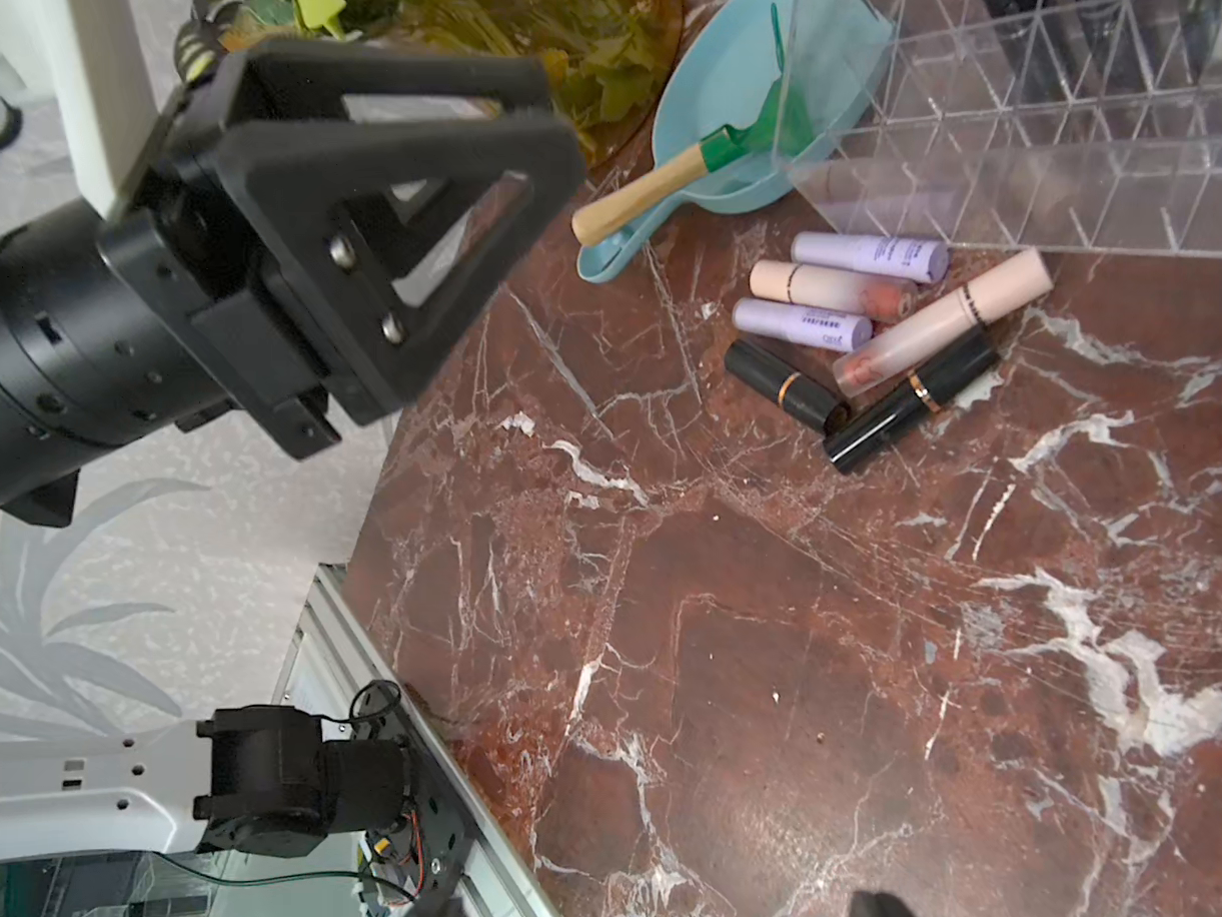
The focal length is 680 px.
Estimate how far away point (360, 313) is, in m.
0.169
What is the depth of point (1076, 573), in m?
0.253
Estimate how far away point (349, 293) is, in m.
0.166
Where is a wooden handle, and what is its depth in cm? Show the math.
Pixel: (597, 221)
Opposite edges: (575, 233), (704, 159)
Size in the image = √((704 - 575)² + (233 - 159)²) = 149 px
True size ≈ 8.7 cm
Depth = focal length × true size / size in the image = 680 × 8.7 / 149 = 39.7 cm
